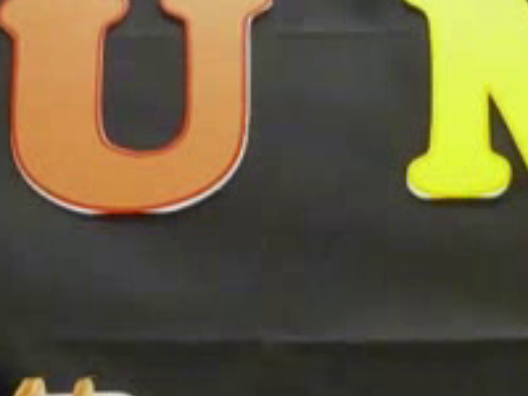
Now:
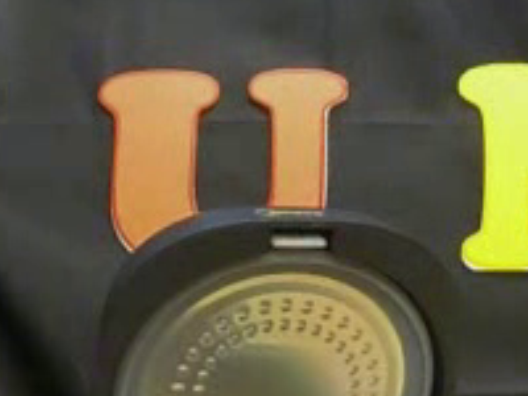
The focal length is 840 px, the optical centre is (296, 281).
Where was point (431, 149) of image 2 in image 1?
[370, 60]
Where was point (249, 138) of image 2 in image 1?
[162, 54]
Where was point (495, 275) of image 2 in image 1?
[446, 203]
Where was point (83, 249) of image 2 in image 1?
out of view
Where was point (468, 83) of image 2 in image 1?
out of view
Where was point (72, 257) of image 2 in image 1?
out of view
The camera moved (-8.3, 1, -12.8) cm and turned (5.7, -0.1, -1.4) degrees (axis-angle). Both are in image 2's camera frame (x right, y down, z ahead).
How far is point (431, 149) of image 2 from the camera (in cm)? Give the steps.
Match in image 1: (370, 60)
Lens distortion: too large to triangulate
Depth by eye ≈ 100.3 cm
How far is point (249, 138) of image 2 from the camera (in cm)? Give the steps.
Match in image 1: (162, 54)
Lens distortion: too large to triangulate
Depth by eye ≈ 102.0 cm
